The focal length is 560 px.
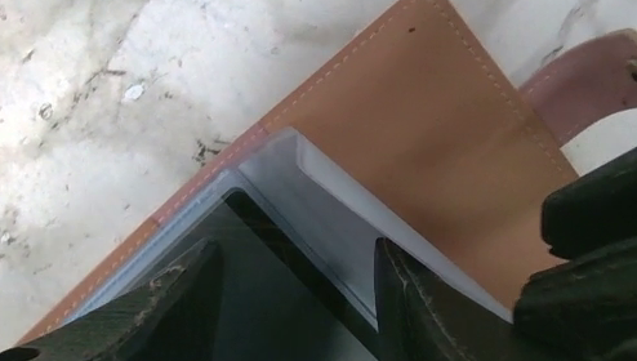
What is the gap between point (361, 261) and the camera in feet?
0.522

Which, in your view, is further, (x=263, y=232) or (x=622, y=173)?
(x=263, y=232)

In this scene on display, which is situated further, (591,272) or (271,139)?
(271,139)

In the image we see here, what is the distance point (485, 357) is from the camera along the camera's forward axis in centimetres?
7.1

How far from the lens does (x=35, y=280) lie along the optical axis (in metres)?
0.155

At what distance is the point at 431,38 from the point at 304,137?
42 millimetres

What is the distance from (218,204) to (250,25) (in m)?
0.051

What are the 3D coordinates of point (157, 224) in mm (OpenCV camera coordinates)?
(-46, 13, 159)

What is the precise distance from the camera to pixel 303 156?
0.491 ft

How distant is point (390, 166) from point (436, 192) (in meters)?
0.016

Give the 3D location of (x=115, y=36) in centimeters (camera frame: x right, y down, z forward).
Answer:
(-5.5, -3.9, 15.0)

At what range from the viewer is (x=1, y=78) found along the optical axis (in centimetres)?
14.6

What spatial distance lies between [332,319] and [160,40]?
92 mm

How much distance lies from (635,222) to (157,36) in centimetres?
12.3

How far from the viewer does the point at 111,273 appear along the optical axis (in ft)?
0.521

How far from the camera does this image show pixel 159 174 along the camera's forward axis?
0.158 meters

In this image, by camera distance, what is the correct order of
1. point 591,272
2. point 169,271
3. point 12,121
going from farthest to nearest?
point 12,121
point 169,271
point 591,272

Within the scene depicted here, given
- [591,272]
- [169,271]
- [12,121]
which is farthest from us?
[12,121]

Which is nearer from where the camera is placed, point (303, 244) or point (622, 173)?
point (622, 173)

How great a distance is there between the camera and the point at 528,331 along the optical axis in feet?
0.279

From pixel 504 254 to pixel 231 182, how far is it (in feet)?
0.270

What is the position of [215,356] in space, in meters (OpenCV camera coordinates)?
(-0.029, 0.049, 0.156)

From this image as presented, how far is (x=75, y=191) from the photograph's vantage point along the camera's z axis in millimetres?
154
